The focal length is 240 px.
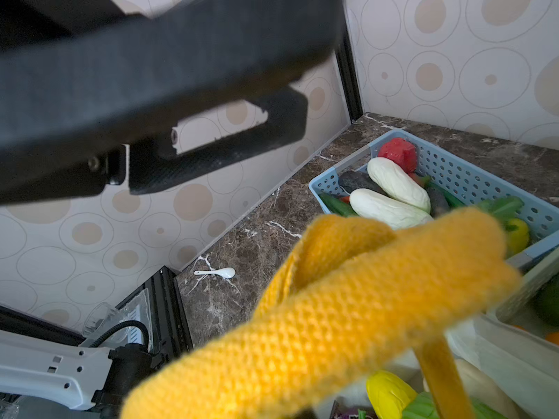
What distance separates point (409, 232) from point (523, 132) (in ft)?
1.935

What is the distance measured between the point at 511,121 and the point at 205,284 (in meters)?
0.692

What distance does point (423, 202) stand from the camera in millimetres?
392

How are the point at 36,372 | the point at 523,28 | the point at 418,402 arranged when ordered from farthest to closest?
the point at 523,28, the point at 36,372, the point at 418,402

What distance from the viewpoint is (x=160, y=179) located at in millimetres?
98

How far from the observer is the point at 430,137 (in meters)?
0.556

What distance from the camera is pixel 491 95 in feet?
1.533

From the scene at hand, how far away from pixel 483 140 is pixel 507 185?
8.32 inches

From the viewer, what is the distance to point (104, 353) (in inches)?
12.40

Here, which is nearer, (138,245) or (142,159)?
(142,159)

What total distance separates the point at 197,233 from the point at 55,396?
1.414ft

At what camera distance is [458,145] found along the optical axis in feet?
1.670

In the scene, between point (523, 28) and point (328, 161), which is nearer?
point (523, 28)

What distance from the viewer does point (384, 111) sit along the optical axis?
0.682m

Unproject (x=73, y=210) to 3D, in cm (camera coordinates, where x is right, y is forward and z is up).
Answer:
(-45.8, 48.6, -0.1)

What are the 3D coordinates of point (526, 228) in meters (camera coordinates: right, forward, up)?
(0.314, 0.325, -0.023)

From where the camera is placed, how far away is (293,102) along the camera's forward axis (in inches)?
3.60

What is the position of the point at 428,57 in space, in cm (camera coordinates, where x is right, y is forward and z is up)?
(30.5, 50.9, 29.6)

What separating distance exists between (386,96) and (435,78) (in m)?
0.135

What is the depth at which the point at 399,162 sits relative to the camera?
1.481 ft

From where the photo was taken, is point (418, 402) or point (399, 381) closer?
point (418, 402)

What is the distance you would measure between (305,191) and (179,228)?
1.176 feet

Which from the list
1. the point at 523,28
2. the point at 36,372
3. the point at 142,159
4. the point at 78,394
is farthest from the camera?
the point at 523,28
